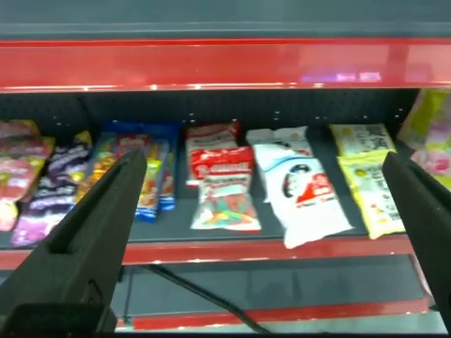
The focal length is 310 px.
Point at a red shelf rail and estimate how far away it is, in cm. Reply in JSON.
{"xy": [353, 62], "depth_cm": 25.1}
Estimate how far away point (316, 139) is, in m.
0.714
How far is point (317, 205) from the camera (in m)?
0.569
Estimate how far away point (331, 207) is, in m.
0.573
